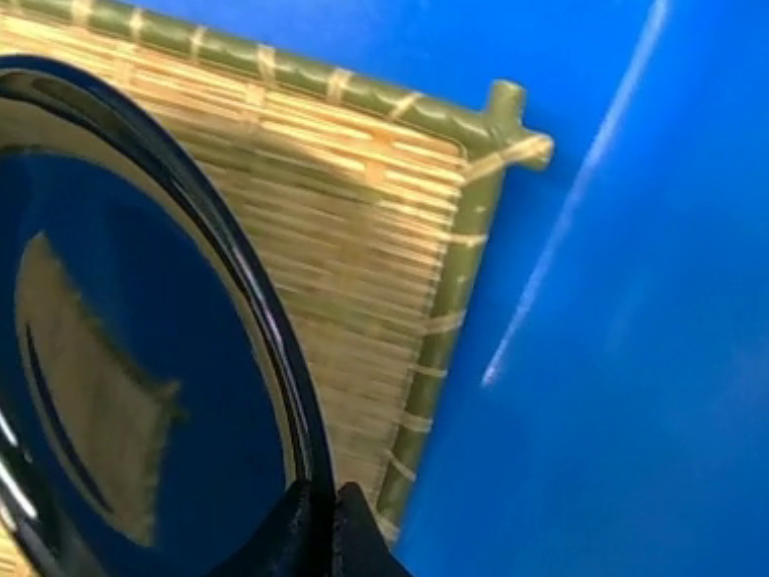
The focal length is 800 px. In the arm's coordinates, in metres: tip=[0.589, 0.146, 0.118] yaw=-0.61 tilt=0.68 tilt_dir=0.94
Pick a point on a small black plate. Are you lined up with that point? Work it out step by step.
Small black plate: pixel (98, 361)
Where the gripper would land if lowered straight down: (335, 409)
Offset right in the picture ≈ -0.050 m
Offset up in the picture ≈ 0.021 m
Picture right, in the arm's axes = (cos(yaw), sin(yaw)) = (cos(-0.61), sin(-0.61)) = (0.820, -0.573)
Picture up, in the arm's axes = (-sin(yaw), cos(yaw)) = (0.573, 0.820)
Move = offset right × picture right + offset up × picture up = -0.050 × (0.820, -0.573) + 0.021 × (0.573, 0.820) = (-0.029, 0.046) m
Goal = tip + move = (0.589, 0.146) + (-0.029, 0.046) = (0.560, 0.192) m
Distance to move = √((-0.029)² + 0.046²) = 0.054 m
Lined up (within 0.02 m)? 0.054 ≥ 0.02, so no
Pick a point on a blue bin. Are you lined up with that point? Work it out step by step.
Blue bin: pixel (664, 280)
Where the gripper would land if lowered straight down: (335, 409)
Offset right in the picture ≈ 0.093 m
Offset up in the picture ≈ 0.037 m
Picture right, in the arm's axes = (cos(yaw), sin(yaw)) = (cos(-0.61), sin(-0.61)) = (0.820, -0.573)
Picture up, in the arm's axes = (-sin(yaw), cos(yaw)) = (0.573, 0.820)
Move = offset right × picture right + offset up × picture up = 0.093 × (0.820, -0.573) + 0.037 × (0.573, 0.820) = (0.097, -0.023) m
Goal = tip + move = (0.589, 0.146) + (0.097, -0.023) = (0.686, 0.123) m
Distance to move = √(0.097² + (-0.023)²) = 0.100 m
Lined up (within 0.02 m)? 0.100 ≥ 0.02, so no
